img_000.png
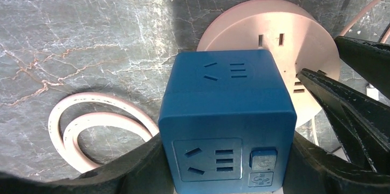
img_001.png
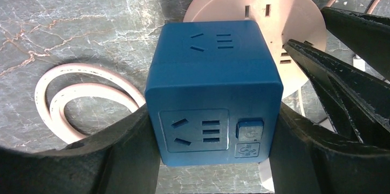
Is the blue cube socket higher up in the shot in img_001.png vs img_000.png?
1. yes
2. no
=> 1.
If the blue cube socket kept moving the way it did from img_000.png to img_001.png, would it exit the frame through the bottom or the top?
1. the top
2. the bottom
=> 1.
